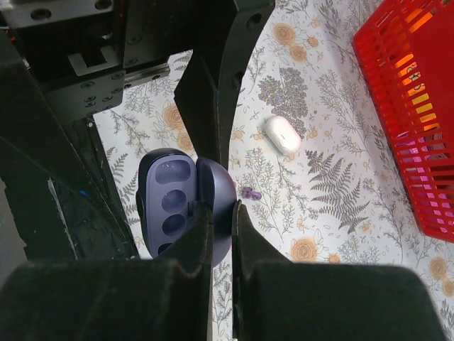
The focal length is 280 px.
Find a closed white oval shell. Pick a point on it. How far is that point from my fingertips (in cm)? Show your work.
Where the fingertips would meet: at (224, 209), depth ~ 14.9 cm
Closed white oval shell: at (281, 134), depth ~ 42.9 cm
Forward = object depth - fingertip depth = 42.9 - 14.9 = 28.0 cm
Right of the fingertips ~ 8.5 cm
Down from the fingertips ~ -7.9 cm
Straight-line distance = sqrt(forward**2 + right**2 + down**2) = sqrt(28.0**2 + 8.5**2 + (-7.9)**2) = 30.3 cm
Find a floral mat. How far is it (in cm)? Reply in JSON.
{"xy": [340, 192], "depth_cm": 46.6}
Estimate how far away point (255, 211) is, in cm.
43.1
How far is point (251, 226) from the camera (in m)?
0.109
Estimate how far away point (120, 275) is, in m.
0.033
